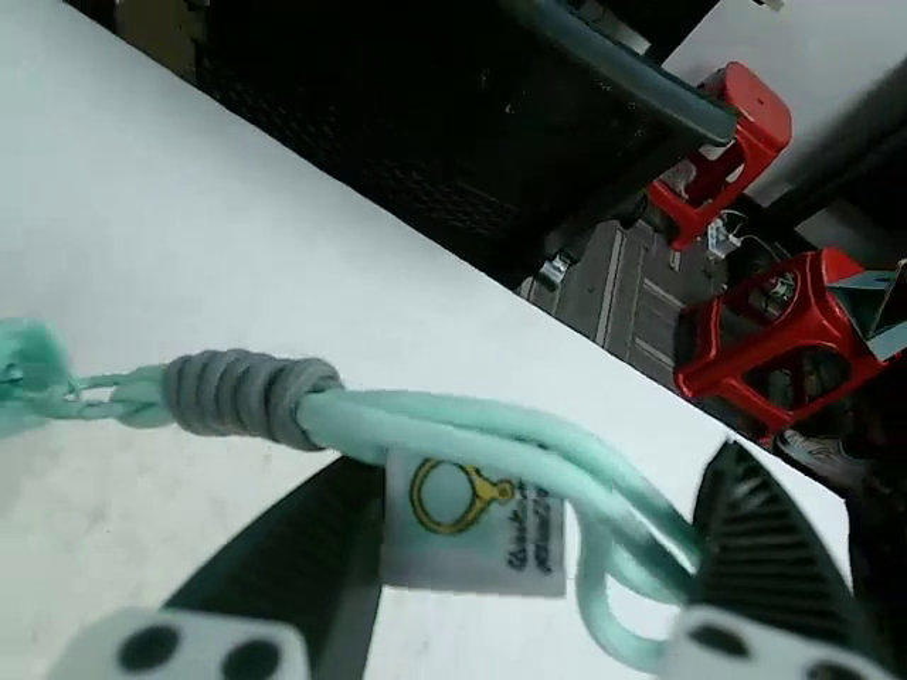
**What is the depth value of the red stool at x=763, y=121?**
~168.0cm

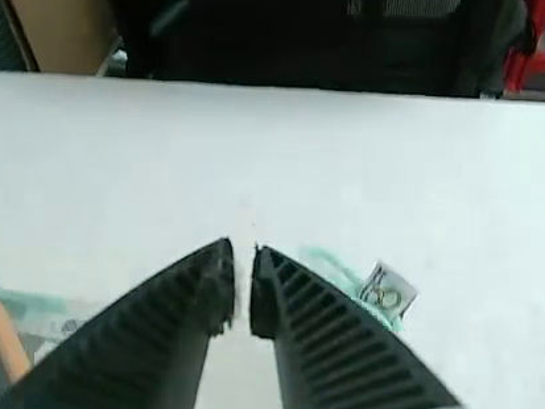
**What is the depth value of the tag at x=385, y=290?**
~35.3cm

